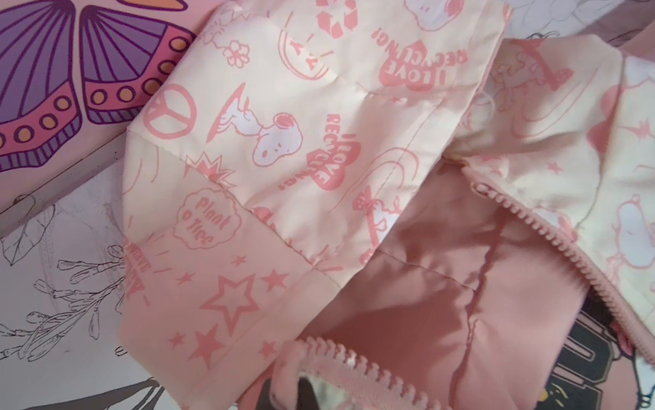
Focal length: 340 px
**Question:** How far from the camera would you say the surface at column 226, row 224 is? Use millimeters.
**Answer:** Somewhere near 184 millimeters.

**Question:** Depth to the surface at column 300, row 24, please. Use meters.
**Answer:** About 0.212 meters.

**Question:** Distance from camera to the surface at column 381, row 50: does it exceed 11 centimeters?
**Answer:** Yep.

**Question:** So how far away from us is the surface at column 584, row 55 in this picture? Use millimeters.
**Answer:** Estimated at 192 millimeters.

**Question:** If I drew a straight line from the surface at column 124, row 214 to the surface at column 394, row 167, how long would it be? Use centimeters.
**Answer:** About 15.2 centimeters apart.

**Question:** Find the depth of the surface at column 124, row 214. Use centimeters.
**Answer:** Estimated at 18.5 centimeters.

